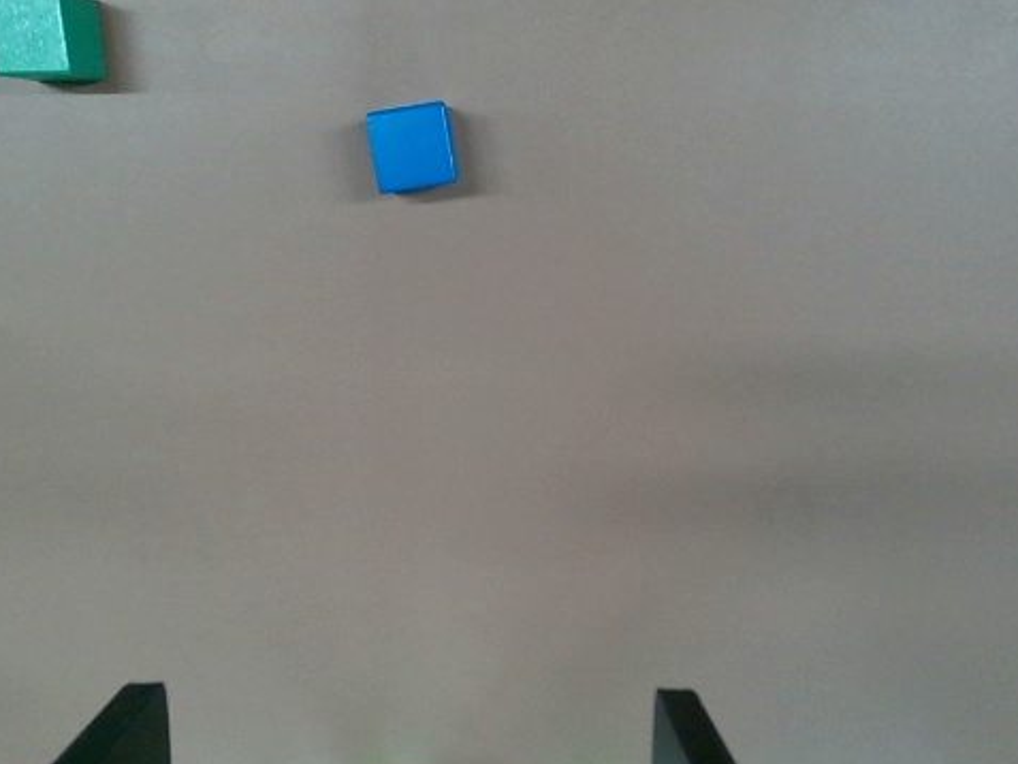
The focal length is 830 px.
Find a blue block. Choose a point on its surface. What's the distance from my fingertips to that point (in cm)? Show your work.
Where the fingertips would meet: pixel (420, 709), depth ≈ 16.4 cm
Blue block: pixel (410, 137), depth ≈ 50.1 cm
Forward = object depth - fingertip depth = 50.1 - 16.4 = 33.7 cm
Right of the fingertips ≈ -2.8 cm
Down from the fingertips ≈ -22.5 cm
Total distance = √(forward² + right² + down²) = √(33.7² + (-2.8)² + (-22.5)²) = 40.6 cm
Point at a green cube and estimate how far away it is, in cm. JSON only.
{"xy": [45, 37], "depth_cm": 49.2}
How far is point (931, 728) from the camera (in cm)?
69.0
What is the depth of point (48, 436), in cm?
62.2
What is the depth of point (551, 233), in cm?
57.2
